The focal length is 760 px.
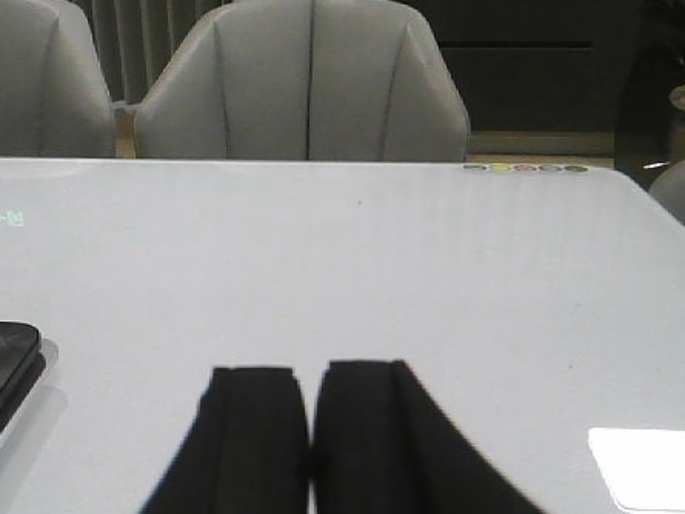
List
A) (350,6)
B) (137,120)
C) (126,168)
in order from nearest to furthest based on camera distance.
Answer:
(126,168) < (137,120) < (350,6)

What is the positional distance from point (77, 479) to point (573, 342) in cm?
32.9

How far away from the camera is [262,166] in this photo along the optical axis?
2.813ft

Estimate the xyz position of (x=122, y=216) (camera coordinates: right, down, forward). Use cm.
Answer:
(-21.2, -3.9, 71.6)

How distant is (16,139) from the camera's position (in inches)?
44.56

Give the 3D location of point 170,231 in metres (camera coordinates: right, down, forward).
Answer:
(-0.159, -0.023, 0.688)

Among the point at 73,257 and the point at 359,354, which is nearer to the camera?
the point at 359,354

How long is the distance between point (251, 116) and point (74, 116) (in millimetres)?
259

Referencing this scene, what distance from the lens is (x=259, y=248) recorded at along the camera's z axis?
0.657m

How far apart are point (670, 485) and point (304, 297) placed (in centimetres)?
27.2

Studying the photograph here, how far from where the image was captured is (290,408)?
113mm

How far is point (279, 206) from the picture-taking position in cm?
75.0

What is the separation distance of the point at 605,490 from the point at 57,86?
94.4 cm

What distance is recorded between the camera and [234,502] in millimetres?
90

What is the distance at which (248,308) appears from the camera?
1.837 ft

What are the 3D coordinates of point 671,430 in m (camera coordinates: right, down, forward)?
(0.184, 0.097, 0.449)

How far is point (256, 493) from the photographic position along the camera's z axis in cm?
9.3

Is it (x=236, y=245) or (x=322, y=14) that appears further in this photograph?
(x=322, y=14)

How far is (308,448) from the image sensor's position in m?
0.108

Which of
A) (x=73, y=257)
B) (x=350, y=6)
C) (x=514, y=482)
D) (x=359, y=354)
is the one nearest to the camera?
(x=514, y=482)

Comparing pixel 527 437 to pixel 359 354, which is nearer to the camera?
pixel 527 437

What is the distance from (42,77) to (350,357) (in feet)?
2.687

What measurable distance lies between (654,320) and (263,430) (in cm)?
51.1
